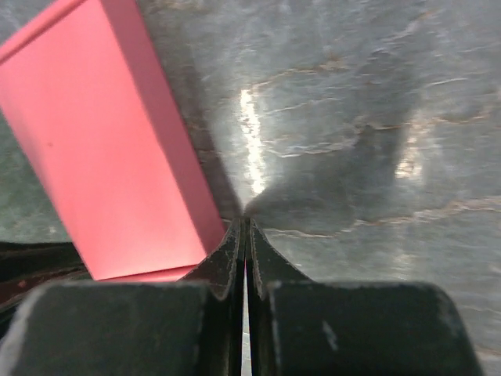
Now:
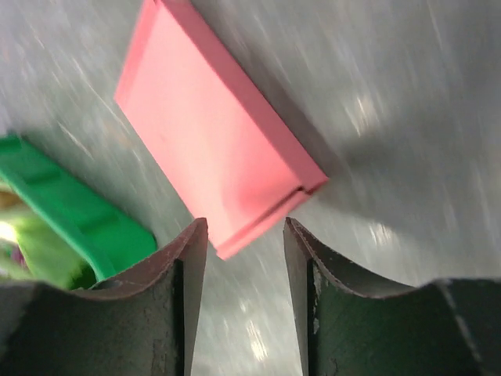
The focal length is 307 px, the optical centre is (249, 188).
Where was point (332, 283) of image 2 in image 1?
on the gripper
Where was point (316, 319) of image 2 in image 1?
on the gripper
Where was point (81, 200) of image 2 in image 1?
out of view
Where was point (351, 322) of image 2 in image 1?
on the gripper
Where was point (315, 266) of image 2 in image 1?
on the gripper
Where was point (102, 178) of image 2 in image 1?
out of view
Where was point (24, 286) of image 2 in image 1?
on the gripper
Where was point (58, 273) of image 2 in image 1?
out of view
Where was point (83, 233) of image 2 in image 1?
out of view
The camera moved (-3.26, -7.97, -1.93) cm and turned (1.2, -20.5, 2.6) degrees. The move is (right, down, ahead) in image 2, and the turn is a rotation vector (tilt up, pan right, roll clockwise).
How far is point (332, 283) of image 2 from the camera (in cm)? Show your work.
Match in image 1: it moves with the camera, so can't triangulate
Estimated depth ≈ 7.4 cm
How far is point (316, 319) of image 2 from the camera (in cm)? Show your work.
Match in image 1: it moves with the camera, so can't triangulate
Estimated depth ≈ 8.5 cm
